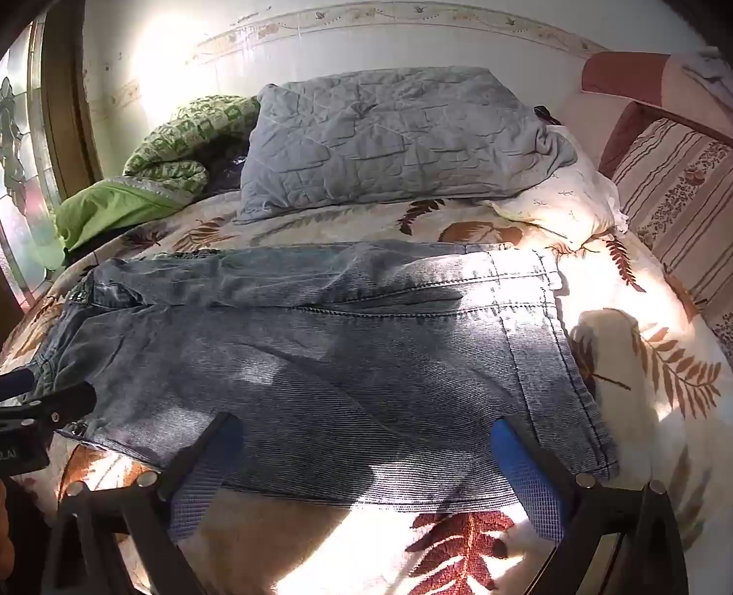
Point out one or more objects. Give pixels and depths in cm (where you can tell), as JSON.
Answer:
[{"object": "white wall", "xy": [407, 46]}, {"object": "pants", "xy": [309, 364], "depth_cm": 21.9}]

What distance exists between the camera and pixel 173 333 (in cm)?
24.7

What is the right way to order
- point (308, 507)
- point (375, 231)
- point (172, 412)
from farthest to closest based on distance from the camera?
point (375, 231) > point (172, 412) > point (308, 507)

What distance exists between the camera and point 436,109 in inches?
18.61

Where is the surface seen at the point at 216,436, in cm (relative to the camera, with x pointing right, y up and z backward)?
(-4.9, -4.4, -8.1)

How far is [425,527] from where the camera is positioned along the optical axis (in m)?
0.123

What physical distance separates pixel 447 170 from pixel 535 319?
13.29 inches

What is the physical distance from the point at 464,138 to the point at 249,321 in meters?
0.439

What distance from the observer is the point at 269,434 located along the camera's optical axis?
169mm

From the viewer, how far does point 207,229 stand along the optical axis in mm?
505

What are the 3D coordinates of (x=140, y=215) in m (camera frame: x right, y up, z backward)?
(-0.501, 0.199, -0.516)

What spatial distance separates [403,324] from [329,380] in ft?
0.249

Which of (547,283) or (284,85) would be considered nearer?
(547,283)

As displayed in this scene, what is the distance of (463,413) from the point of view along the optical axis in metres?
0.174

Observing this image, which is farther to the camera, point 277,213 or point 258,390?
point 277,213

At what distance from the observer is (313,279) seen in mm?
264

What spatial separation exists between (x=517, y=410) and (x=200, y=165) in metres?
0.781

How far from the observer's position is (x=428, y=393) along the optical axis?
192 millimetres
